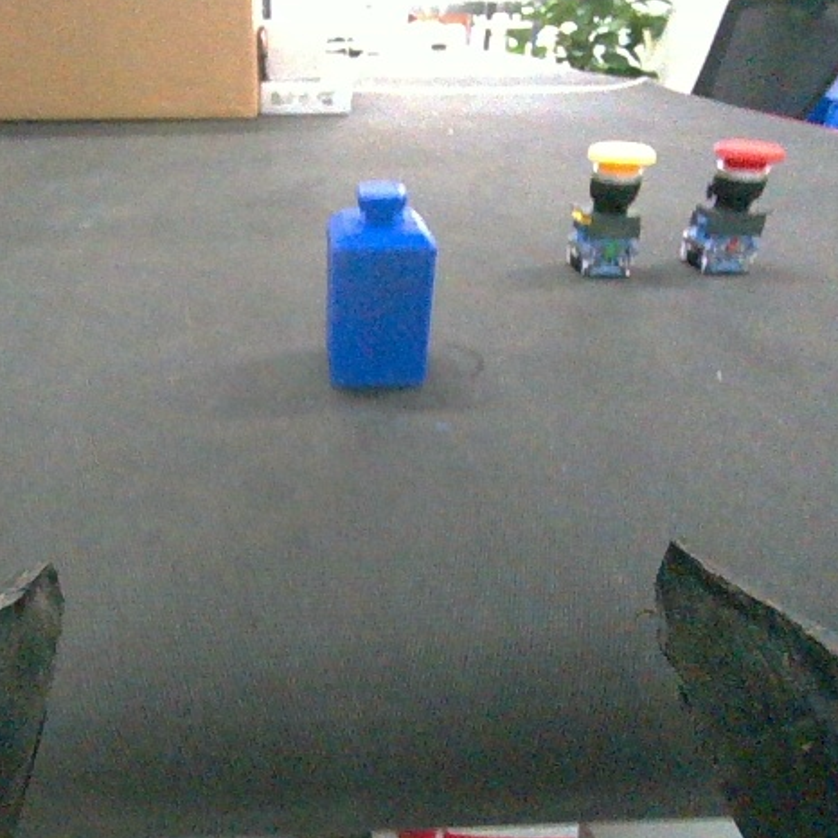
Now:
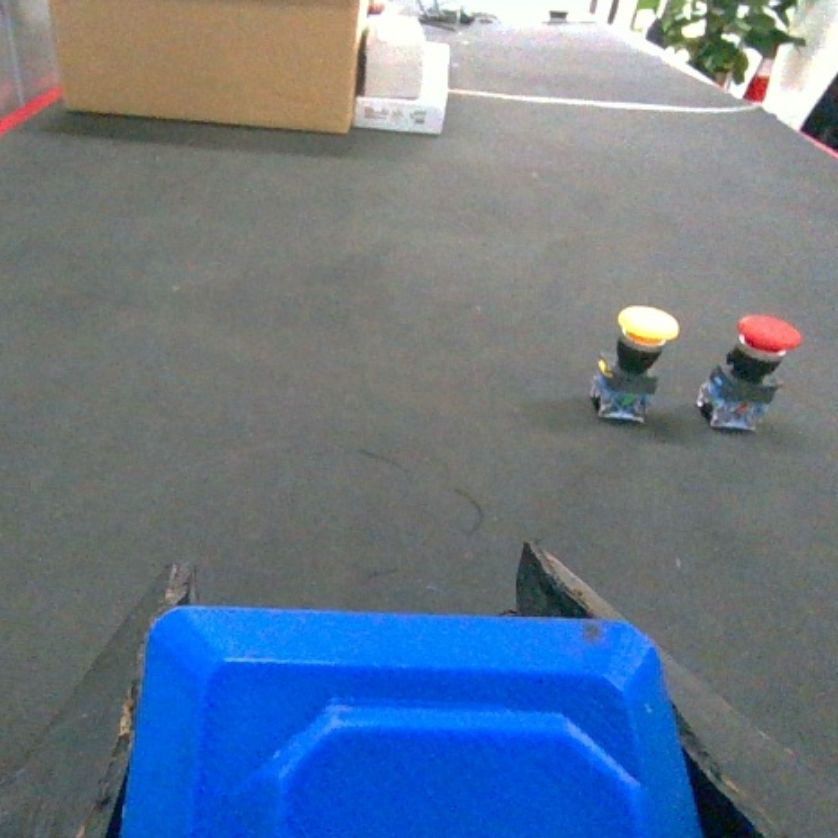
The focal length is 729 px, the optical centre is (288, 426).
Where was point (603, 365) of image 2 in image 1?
[578, 215]
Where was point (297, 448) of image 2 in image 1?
[249, 328]
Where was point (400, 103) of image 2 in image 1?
[305, 86]
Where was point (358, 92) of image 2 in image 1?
[262, 77]
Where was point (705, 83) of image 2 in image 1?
[590, 75]
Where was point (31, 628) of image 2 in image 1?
out of view
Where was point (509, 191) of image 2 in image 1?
[429, 143]
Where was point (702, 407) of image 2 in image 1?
[687, 257]
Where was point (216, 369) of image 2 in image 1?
[142, 278]
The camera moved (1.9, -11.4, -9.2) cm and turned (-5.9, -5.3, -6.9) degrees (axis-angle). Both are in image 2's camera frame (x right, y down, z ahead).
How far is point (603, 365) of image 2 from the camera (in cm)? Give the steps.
Same point in image 1: (578, 215)
Lens distortion: small
Corrected for the turn = (578, 215) rotated by (5.9, 5.3, 6.9) degrees = (701, 163)
Parallax in y = 163 - 365 = -202 px
Pixels from centre = 163 - 426 = -263 px
Depth = (focal length * move down - pixels from centre * move ahead) / parallax = (729 * (-11.4) - (-263) * (-9.2)) / (-202) = (-8310.6 - 2419.6) / (-202) = -10730.2 / (-202) = 53.1 cm
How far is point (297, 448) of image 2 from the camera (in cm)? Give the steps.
Same point in image 1: (249, 328)
Lens distortion: small
Corrected for the turn = (249, 328) rotated by (5.9, 5.3, 6.9) degrees = (333, 250)
Parallax in y = 250 - 448 = -198 px
Pixels from centre = 250 - 426 = -176 px
Depth = (focal length * move down - pixels from centre * move ahead) / parallax = (729 * (-11.4) - (-176) * (-9.2)) / (-198) = (-8310.6 - 1619.2) / (-198) = -9929.8 / (-198) = 50.2 cm
